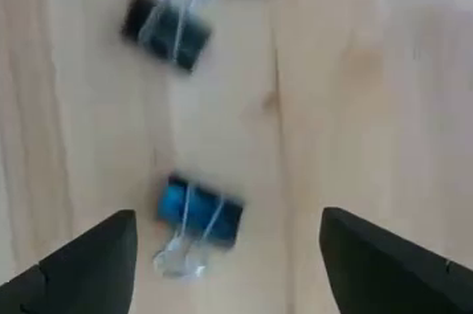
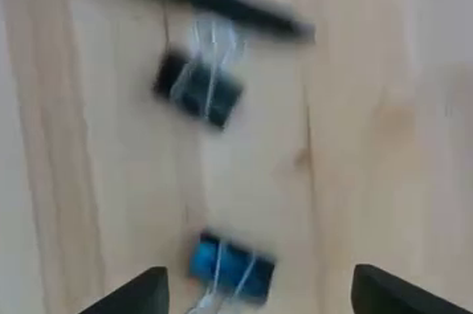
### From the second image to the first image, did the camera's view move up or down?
down

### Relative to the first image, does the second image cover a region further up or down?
up

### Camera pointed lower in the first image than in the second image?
yes

